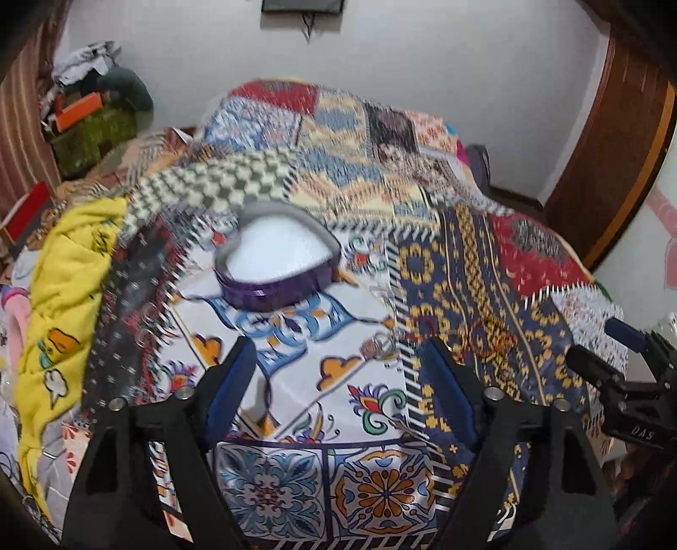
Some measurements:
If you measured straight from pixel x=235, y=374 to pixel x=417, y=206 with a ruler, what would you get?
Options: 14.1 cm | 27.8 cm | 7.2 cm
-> 27.8 cm
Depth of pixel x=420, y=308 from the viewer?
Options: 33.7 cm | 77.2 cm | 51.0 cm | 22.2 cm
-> 22.2 cm
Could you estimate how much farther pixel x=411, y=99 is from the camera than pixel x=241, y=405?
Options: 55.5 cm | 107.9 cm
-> 107.9 cm
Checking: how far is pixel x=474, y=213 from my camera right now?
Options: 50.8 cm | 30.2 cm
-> 30.2 cm
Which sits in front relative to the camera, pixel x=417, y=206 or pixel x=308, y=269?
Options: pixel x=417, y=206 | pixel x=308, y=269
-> pixel x=308, y=269
